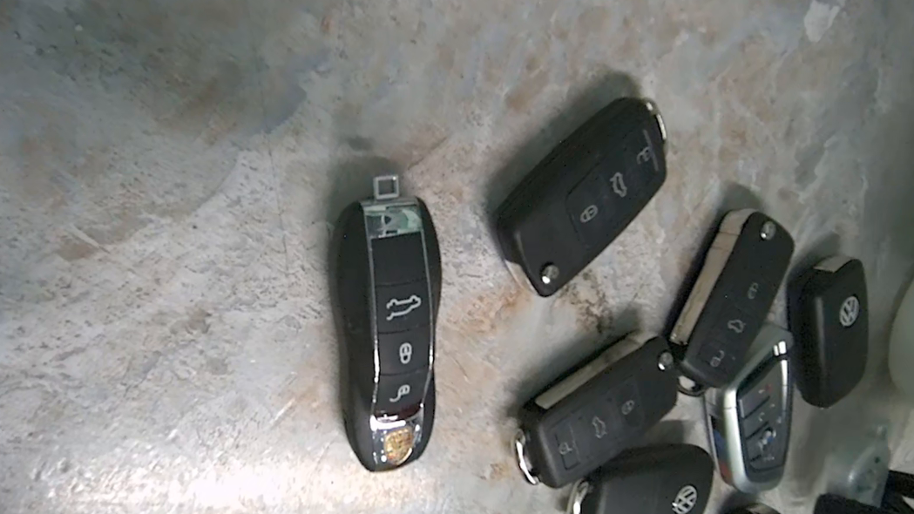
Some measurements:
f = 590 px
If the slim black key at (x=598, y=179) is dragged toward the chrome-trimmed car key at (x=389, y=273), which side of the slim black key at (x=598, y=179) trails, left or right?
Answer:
right
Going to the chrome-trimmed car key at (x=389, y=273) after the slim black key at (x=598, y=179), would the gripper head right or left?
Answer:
left
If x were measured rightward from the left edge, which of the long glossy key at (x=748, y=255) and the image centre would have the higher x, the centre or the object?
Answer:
the object
